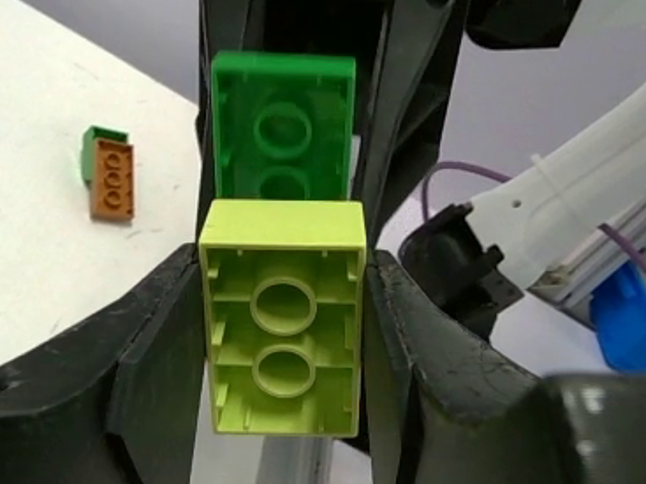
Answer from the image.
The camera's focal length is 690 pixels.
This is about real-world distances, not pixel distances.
[request] Report the point-to-point distance between the spot at pixel x=335, y=391 and the spot at pixel x=115, y=159.
[reply] 44.0 centimetres
[request] Say the depth of the spot at pixel x=585, y=351.
[reply] 82.7 centimetres
[request] Is it the case that the spot at pixel x=115, y=159 lies farther from the camera than the spot at pixel x=504, y=41? Reply YES or NO.
[reply] YES
[request] does the camera sit more than 10 centimetres from the spot at pixel x=335, y=391
Reply YES or NO.
[reply] YES
[request] What's the depth of the spot at pixel x=500, y=229 in this frame?
[reply] 49.6 centimetres
[request] Which sits closer to the camera, the spot at pixel x=155, y=340 or the spot at pixel x=574, y=85, in this frame?
[reply] The spot at pixel x=155, y=340
